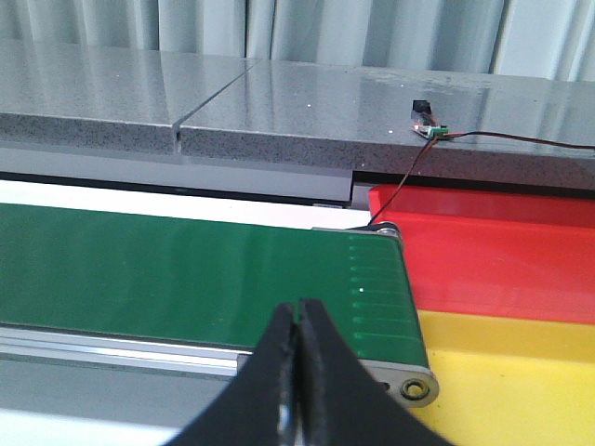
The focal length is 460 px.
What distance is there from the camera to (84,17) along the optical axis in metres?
1.157

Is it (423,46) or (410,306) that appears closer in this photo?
(410,306)

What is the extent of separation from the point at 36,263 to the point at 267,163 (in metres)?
0.307

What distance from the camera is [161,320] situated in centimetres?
28.2

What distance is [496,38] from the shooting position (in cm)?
111.5

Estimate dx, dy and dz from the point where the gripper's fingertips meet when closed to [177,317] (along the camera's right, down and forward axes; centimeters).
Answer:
(-7.6, 3.3, 16.9)

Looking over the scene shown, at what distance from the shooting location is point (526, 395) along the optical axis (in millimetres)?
331

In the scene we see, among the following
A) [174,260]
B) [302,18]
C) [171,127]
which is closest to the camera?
[174,260]

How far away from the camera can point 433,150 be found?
0.548 metres

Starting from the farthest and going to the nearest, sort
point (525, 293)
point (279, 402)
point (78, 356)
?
1. point (525, 293)
2. point (78, 356)
3. point (279, 402)

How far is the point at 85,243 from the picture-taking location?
0.356 m

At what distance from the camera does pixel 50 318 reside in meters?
0.279

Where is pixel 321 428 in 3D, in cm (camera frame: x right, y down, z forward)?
(0.4, 3.0, 6.5)

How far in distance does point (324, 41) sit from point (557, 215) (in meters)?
0.763

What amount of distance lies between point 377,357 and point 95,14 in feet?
3.942

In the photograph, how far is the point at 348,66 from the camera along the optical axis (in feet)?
3.557

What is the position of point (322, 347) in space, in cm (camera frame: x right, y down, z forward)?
(0.5, 2.6, 8.8)

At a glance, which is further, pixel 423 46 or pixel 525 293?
pixel 423 46

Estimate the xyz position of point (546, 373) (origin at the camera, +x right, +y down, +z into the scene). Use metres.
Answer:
(0.191, 0.123, 0.350)

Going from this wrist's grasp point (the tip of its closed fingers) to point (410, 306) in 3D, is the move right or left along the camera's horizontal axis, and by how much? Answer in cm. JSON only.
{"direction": "right", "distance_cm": 7.5}

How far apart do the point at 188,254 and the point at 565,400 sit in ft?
0.962

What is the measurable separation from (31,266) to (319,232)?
0.217 m

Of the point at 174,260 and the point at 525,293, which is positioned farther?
the point at 525,293

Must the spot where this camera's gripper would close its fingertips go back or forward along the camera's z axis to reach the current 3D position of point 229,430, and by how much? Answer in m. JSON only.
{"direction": "back", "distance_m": 0.053}

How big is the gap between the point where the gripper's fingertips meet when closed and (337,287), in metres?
0.208

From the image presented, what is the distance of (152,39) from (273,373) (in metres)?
1.244

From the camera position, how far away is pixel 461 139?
57.6 centimetres
